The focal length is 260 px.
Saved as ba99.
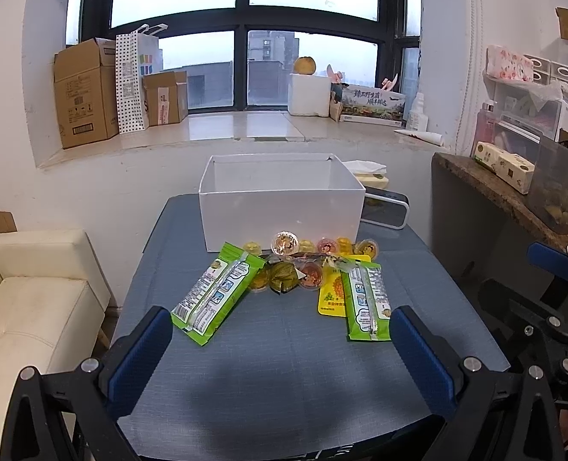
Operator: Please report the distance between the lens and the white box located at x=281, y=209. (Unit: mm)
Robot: 438 millimeters
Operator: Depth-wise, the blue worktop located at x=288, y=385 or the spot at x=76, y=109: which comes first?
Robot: The blue worktop located at x=288, y=385
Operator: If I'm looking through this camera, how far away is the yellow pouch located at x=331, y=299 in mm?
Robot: 380 millimeters
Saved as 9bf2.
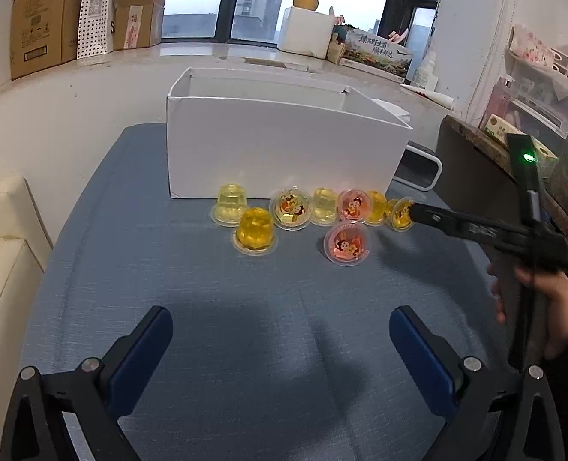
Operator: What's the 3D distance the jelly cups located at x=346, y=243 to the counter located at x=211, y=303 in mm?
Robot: 137 millimeters
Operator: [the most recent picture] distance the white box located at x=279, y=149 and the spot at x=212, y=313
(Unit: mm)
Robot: 177 millimeters
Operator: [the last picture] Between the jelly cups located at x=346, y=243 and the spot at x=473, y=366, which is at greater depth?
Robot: The jelly cups located at x=346, y=243
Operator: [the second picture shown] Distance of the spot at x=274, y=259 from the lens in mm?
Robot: 248 millimeters
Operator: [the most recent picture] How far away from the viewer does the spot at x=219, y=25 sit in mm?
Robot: 781 millimeters
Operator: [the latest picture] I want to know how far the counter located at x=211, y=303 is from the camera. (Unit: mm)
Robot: 199 millimeters
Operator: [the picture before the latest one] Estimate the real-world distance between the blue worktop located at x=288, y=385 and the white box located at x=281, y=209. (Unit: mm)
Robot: 273 millimeters
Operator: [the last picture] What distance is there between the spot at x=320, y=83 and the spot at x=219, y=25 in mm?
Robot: 730 millimeters
